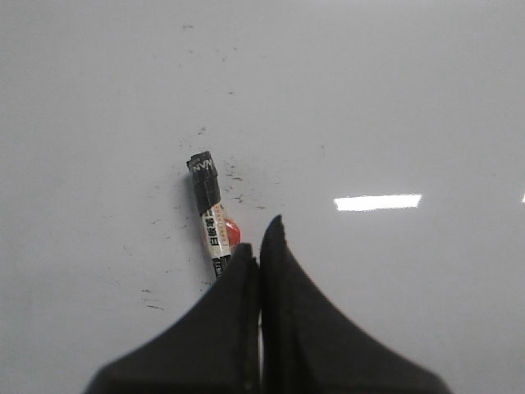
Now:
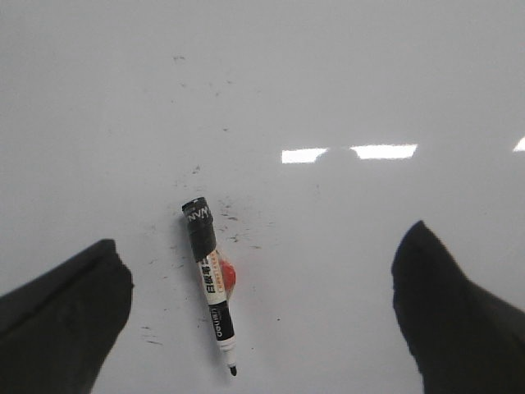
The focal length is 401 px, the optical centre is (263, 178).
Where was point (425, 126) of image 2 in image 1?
[427, 89]
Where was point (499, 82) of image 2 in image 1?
[496, 48]
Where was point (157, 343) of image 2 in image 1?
[157, 308]
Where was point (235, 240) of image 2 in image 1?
[240, 200]
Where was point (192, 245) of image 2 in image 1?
[196, 198]
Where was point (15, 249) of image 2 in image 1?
[18, 209]
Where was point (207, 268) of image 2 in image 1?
[211, 220]
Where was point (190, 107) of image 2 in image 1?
[197, 71]
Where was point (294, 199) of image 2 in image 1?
[299, 160]
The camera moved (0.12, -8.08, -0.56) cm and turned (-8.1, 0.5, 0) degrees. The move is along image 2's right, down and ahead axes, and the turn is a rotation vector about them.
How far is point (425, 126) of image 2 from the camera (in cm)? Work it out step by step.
Same point in image 1: (427, 89)
Lens distortion: small
Corrected for the turn = (427, 89) rotated by (8.1, -0.5, 0) degrees = (430, 28)
Shift in y = 28 - 126 = -98 px
Pixels from centre = 28 - 178 = -150 px
Depth = (focal length · move down - pixels from centre · move ahead) / shift = (401 · (-8.08) - (-150) · (-0.56)) / (-98) = (-3240.08 - 84) / (-98) = -3324.08 / (-98) = 33.9 cm
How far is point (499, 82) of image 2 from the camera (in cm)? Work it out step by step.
Same point in image 1: (496, 48)
Lens distortion: small
Corrected for the turn = (496, 48) rotated by (8.1, -0.5, 0) degrees = (505, -17)
Shift in y = -17 - 82 = -99 px
Pixels from centre = -17 - 178 = -195 px
Depth = (focal length · move down - pixels from centre · move ahead) / shift = (401 · (-8.08) - (-195) · (-0.56)) / (-99) = (-3240.08 - 109.2) / (-99) = -3349.28 / (-99) = 33.8 cm
